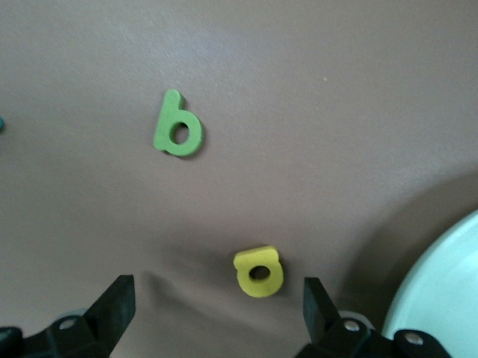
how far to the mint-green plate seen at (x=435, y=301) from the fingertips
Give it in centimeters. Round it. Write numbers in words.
eleven centimetres

